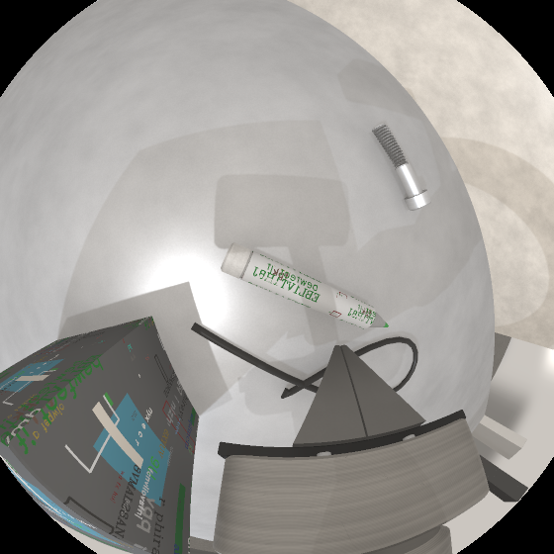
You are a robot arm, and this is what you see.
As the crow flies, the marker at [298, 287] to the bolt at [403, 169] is 10.1 centimeters.
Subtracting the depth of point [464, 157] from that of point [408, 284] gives -14.5 centimeters.
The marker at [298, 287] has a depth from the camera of 8.9 centimeters.
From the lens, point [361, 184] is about 10.7 centimeters away.
